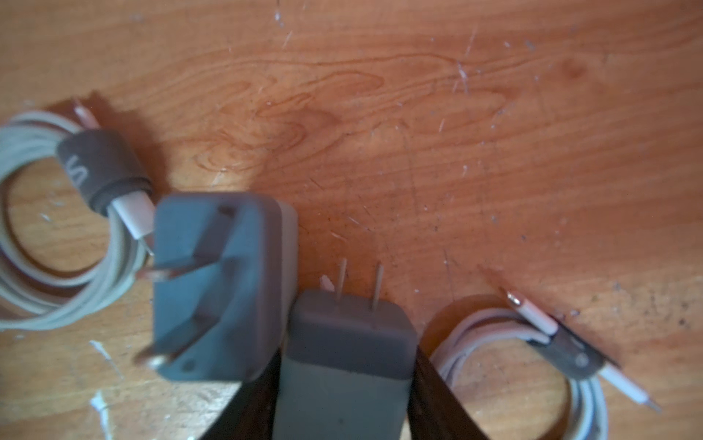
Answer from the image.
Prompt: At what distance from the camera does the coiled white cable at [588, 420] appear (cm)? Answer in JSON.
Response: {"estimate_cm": 9.4}

